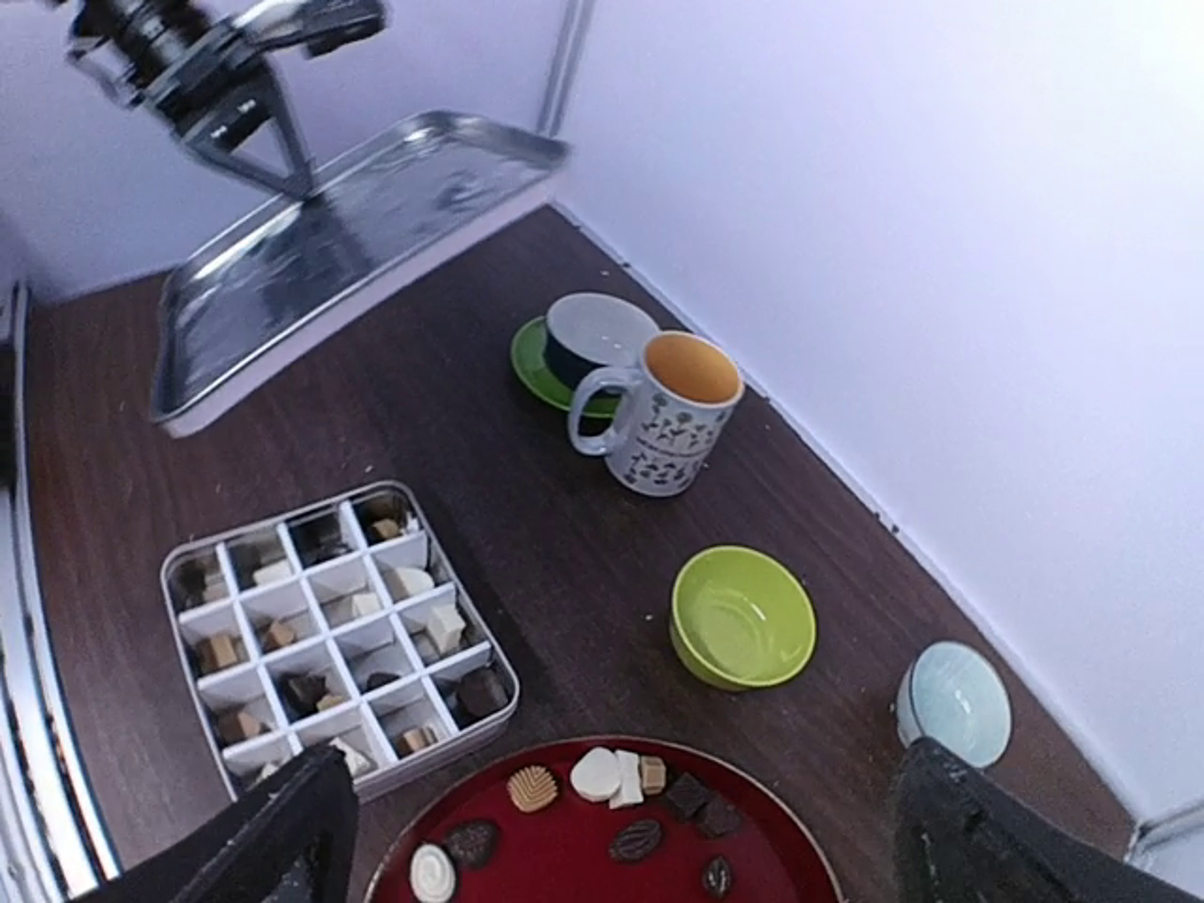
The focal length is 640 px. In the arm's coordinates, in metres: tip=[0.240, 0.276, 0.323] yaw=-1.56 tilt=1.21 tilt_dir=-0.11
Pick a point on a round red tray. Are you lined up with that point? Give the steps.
Round red tray: at (554, 851)
Where the gripper would land if it went straight down: (461, 896)
Offset right in the image: about 0.054 m
Offset up in the image: about 0.035 m
Image right, in the arm's axes = (cos(yaw), sin(yaw)) = (cos(-1.56), sin(-1.56)) = (0.011, -1.000)
Image up, in the arm's axes = (-sin(yaw), cos(yaw)) = (1.000, 0.011)
Move = offset right * image right + offset up * image up = 0.054 * (0.011, -1.000) + 0.035 * (1.000, 0.011) = (0.036, -0.054) m
Target = tip + move = (0.240, 0.276) + (0.036, -0.054) = (0.276, 0.222) m
Length of the move = sqrt(0.036^2 + (-0.054)^2) = 0.065 m
Lined up (within 0.02 m)? 0.065 >= 0.02, so no
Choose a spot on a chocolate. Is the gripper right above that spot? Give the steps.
Chocolate: at (636, 841)
Where the gripper would land if it went straight down: (461, 896)
Offset right in the image: about 0.102 m
Offset up in the image: about 0.041 m
Image right, in the arm's axes = (cos(yaw), sin(yaw)) = (cos(-1.56), sin(-1.56)) = (0.011, -1.000)
Image up, in the arm's axes = (-sin(yaw), cos(yaw)) = (1.000, 0.011)
Move = offset right * image right + offset up * image up = 0.102 * (0.011, -1.000) + 0.041 * (1.000, 0.011) = (0.042, -0.102) m
Target = tip + move = (0.240, 0.276) + (0.042, -0.102) = (0.282, 0.174) m
Length of the move = sqrt(0.042^2 + (-0.102)^2) = 0.110 m
Lined up (within 0.02 m)? 0.110 >= 0.02, so no
